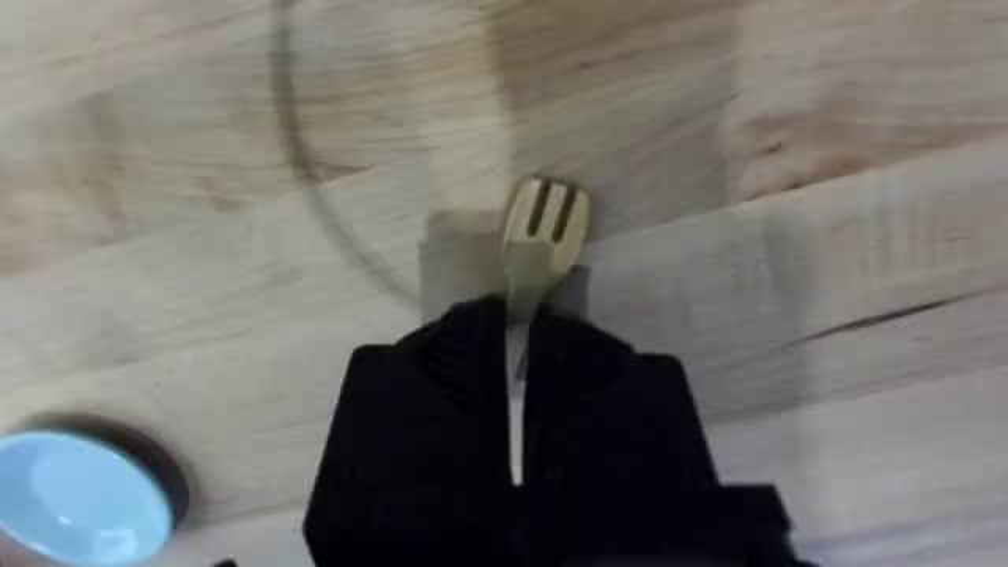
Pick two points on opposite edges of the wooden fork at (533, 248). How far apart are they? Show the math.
Physical span ≈ 2.7 cm
Edges: (501, 243), (577, 257)
Span in the image = √((577 - 501)² + (257 - 243)²) = 77 px
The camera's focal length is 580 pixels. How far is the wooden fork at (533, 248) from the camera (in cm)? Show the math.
Depth = focal length × physical span / span in the image = 580 × 2.7 / 77 = 20.3 cm
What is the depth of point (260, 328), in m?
0.213
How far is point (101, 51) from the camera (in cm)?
17.0
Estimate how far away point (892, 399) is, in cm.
22.4
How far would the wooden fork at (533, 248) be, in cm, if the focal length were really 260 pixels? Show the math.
Depth = focal length × physical span / span in the image = 260 × 2.7 / 77 = 9.1 cm
